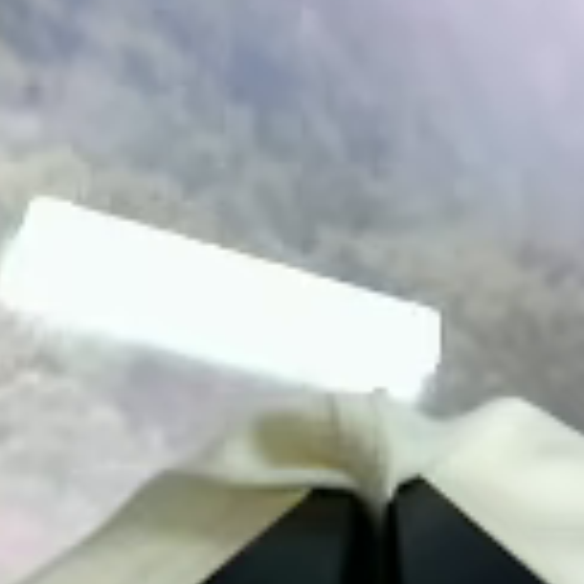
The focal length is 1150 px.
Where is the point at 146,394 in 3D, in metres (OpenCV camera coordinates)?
(-0.067, 0.048, 0.535)

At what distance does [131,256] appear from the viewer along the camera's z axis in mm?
547

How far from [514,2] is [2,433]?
0.37 metres

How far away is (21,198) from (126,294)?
2.53 inches

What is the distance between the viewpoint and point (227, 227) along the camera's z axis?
1.867 feet

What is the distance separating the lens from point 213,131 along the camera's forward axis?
57.7 cm

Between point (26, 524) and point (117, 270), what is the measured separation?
0.12 meters

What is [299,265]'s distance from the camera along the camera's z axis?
0.58 m

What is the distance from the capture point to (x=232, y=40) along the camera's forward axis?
59.1 centimetres

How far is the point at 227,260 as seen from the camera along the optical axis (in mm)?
566

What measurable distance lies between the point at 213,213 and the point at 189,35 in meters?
0.09

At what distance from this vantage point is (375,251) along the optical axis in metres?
0.60

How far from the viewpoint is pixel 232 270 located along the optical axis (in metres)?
0.57

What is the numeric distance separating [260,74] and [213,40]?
0.03m

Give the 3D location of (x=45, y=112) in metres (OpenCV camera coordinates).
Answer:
(-0.115, -0.084, 0.547)

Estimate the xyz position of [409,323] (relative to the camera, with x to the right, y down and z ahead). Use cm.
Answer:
(6.1, 1.6, 59.7)

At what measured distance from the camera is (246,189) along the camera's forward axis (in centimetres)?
57.8

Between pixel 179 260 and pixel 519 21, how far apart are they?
24.9cm
